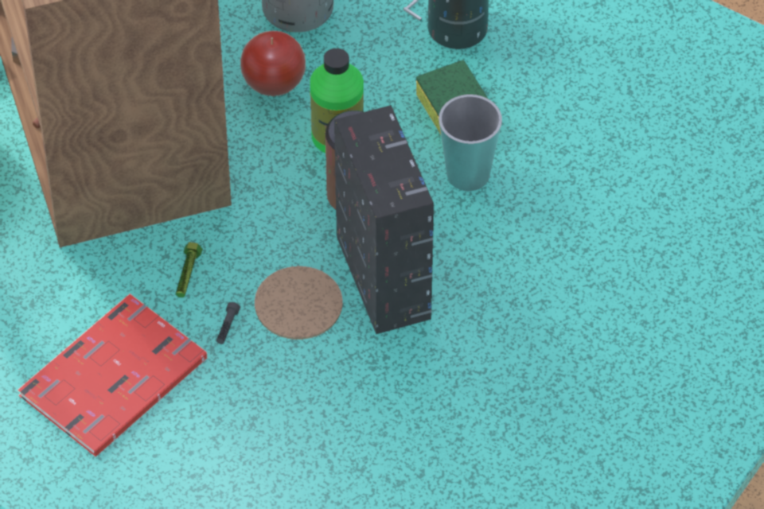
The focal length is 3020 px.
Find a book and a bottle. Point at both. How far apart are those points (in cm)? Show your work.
Book: pixel (112, 374), depth ≈ 338.3 cm
Bottle: pixel (333, 92), depth ≈ 350.1 cm
Gap in the image plane ≈ 40.6 cm
Depth gap = 350.1 - 338.3 = 11.8 cm
Total distance = √(gap in the image plane² + depth gap²) = √(40.6² + 11.8²) = 42.3 cm
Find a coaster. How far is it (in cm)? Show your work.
Pixel: (298, 302)
Edges: (255, 303), (341, 303)
Size in pixels = 341 - 255 = 86 px
Physical size ≈ 9.9 cm
Distance from the camera = focal length · physical size / size in pixels = 3020 · 9.9 / 86 = 347.7 cm
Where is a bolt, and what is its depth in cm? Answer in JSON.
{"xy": [228, 321], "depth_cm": 342.6}
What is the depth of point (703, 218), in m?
3.53
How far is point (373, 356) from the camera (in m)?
3.41
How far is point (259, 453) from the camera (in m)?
3.33
